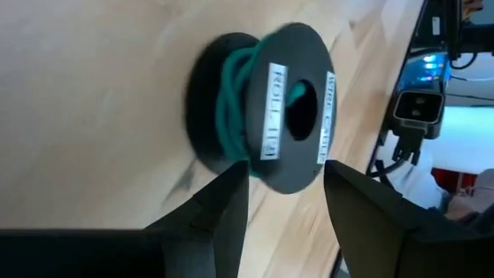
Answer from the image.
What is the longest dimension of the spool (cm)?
Roughly 6.8 cm
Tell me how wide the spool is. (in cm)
Roughly 4.7 cm
